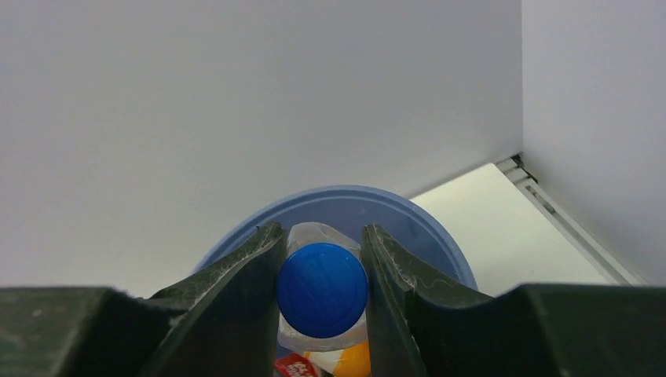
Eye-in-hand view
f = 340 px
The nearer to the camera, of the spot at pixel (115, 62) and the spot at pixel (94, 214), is the spot at pixel (115, 62).
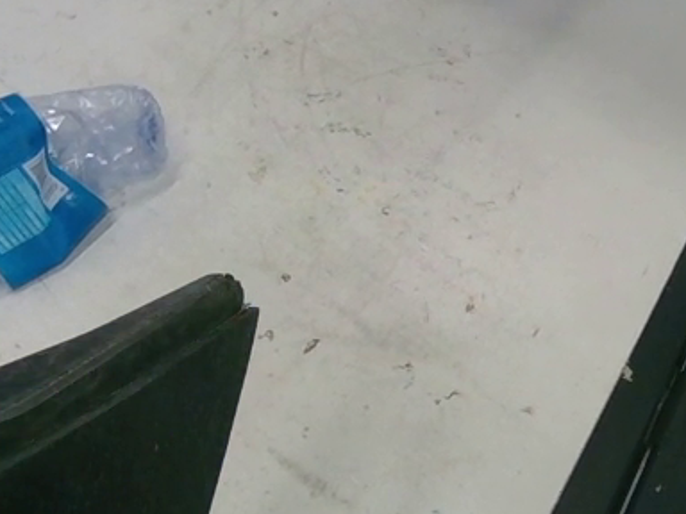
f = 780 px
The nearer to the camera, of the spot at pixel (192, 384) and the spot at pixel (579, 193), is the spot at pixel (192, 384).
